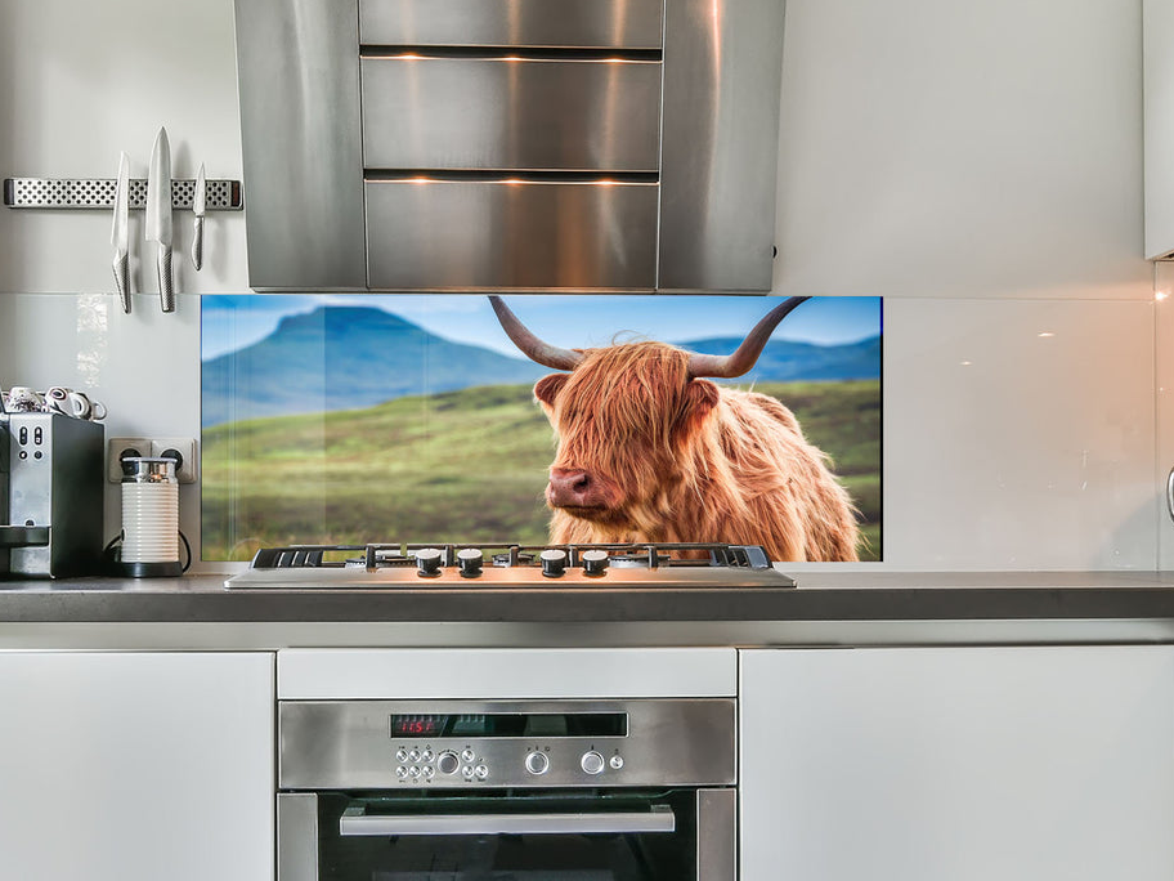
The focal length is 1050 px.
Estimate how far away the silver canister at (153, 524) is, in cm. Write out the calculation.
Edges: (150, 457), (153, 576)
Actual size across the view ≈ 21.7 cm
Size in the image = √((153 - 150)² + (576 - 457)²) = 119 px
Distance = focal length · actual size / size in the image = 1050 · 21.7 / 119 = 191.5 cm
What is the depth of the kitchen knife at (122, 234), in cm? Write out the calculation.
Edges: (122, 154), (125, 314)
Actual size across the view ≈ 30.9 cm
Size in the image = √((125 - 122)² + (314 - 154)²) = 160 px
Distance = focal length · actual size / size in the image = 1050 · 30.9 / 160 = 202.8 cm
